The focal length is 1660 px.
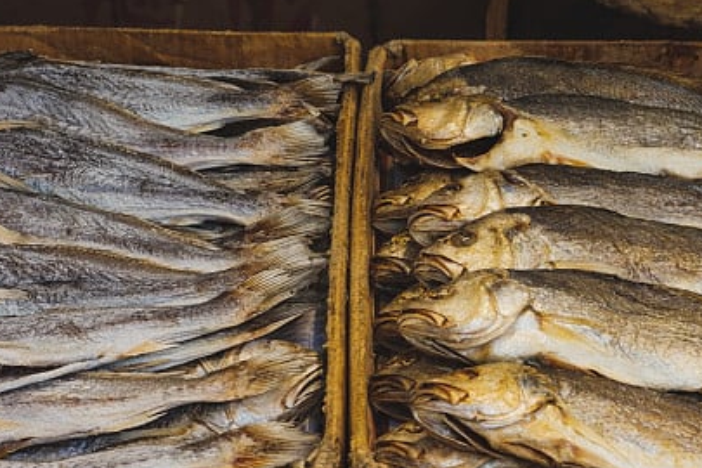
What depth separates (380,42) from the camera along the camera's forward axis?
4.24 m

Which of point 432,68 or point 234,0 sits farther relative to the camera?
point 234,0

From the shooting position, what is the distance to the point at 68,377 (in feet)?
8.35

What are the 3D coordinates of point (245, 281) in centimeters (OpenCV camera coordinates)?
(-17, 8, 266)

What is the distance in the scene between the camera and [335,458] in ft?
7.66

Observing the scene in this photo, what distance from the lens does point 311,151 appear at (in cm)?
303

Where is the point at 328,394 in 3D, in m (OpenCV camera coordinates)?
(-0.03, 0.24, 2.46)

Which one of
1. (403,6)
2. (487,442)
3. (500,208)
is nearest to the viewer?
(487,442)

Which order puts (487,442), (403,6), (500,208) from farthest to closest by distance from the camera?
(403,6) > (500,208) > (487,442)

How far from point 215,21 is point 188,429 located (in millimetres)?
1956

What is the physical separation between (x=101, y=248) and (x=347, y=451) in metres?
0.63

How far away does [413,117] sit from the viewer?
293 cm

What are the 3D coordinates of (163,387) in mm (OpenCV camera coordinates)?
(-285, 233, 2522)

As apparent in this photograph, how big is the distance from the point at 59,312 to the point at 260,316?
0.32 meters

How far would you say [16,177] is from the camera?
2.87 m

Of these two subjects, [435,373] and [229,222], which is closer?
[435,373]

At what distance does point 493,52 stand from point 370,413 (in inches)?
42.4

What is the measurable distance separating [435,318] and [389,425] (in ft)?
0.65

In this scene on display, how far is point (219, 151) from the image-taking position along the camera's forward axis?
2.98m

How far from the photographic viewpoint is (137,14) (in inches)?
169

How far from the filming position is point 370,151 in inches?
117

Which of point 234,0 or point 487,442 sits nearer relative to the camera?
point 487,442

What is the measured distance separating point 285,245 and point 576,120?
22.6 inches
